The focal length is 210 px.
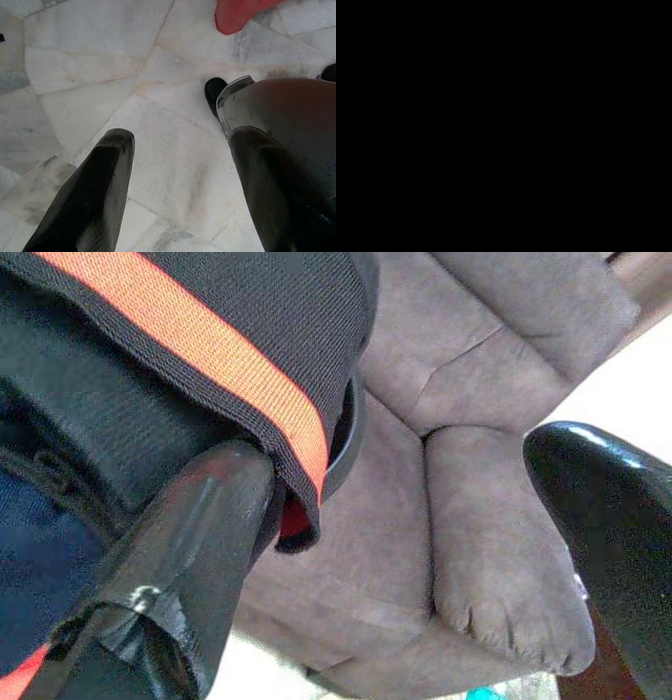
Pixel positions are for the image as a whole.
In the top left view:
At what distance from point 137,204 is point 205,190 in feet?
0.723

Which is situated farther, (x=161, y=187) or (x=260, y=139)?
(x=161, y=187)

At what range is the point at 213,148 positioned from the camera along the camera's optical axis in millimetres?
622

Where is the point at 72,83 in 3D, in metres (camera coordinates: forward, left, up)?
(0.643, 0.297, 0.132)

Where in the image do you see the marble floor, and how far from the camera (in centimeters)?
[79, 78], 63.7 centimeters

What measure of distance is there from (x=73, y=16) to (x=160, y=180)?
21.47 inches

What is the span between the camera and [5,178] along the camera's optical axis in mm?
742

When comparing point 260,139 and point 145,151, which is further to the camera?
point 145,151

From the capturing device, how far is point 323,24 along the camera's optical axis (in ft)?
1.803

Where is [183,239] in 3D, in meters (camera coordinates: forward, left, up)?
(0.684, -0.041, -0.357)

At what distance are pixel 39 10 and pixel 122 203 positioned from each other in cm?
74.5

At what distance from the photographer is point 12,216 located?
0.772m

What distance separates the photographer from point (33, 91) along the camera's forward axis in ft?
2.179

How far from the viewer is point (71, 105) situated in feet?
2.147

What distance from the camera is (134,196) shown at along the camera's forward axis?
2.233ft

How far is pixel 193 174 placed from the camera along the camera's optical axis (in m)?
0.641

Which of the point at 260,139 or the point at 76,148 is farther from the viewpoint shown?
the point at 76,148

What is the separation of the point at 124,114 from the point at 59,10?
1.153 feet
